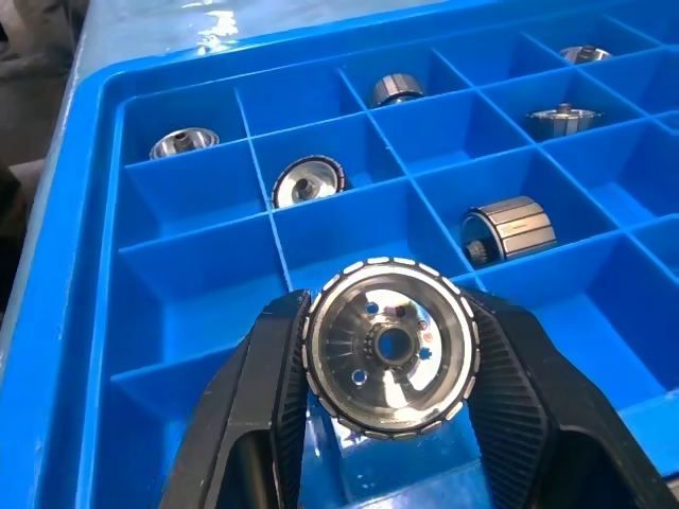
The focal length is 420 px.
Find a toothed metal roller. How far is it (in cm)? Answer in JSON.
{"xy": [389, 352], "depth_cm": 8.5}
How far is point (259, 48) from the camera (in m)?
0.193
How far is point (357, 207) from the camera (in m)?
0.162
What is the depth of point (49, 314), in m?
0.108
